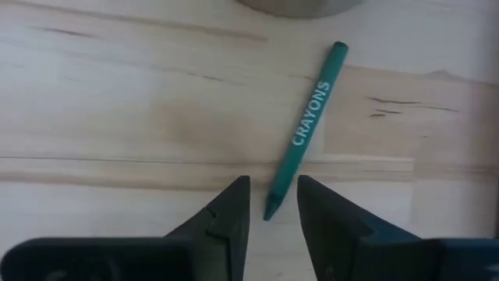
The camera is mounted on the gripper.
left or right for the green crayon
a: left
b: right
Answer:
b: right
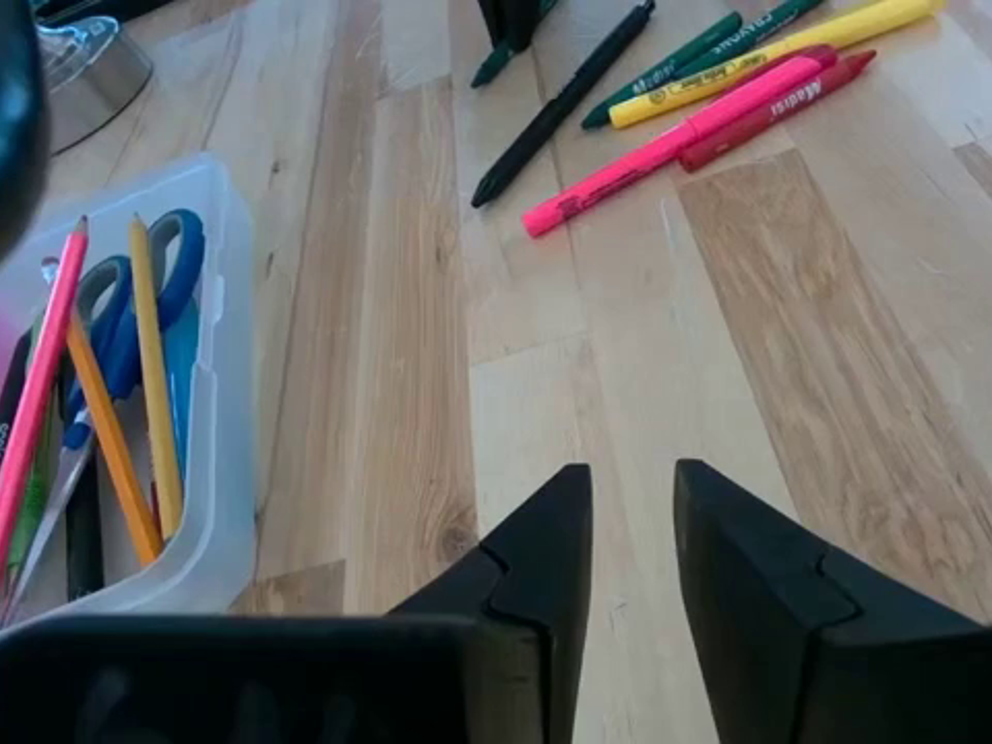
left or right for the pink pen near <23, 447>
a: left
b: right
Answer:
a: left
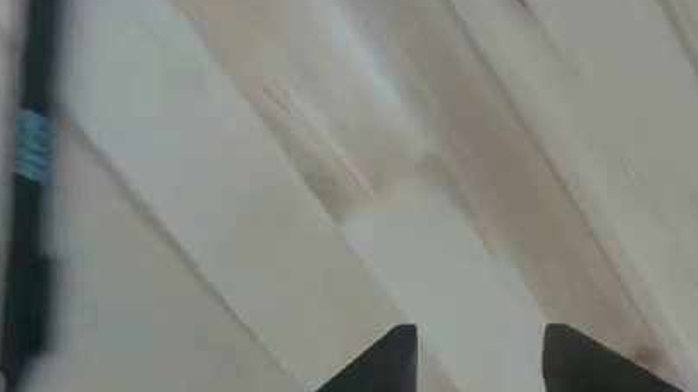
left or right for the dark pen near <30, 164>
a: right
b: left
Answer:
b: left
